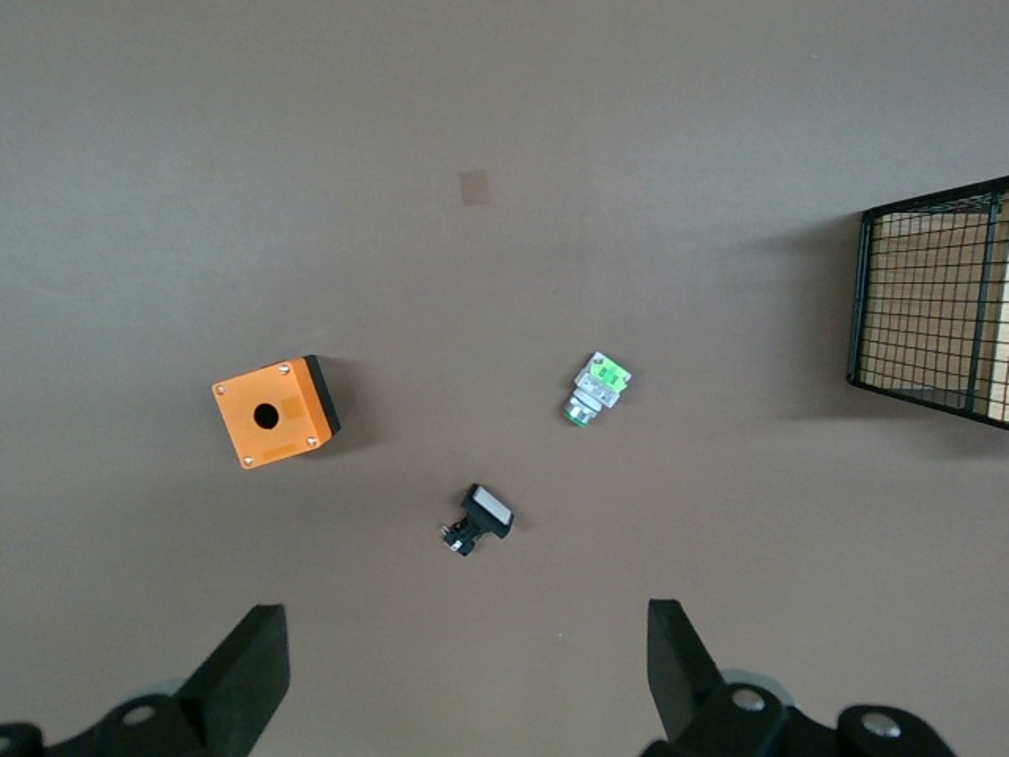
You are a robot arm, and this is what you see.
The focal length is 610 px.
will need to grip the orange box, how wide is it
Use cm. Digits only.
8.6

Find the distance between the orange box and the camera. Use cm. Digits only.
50.3

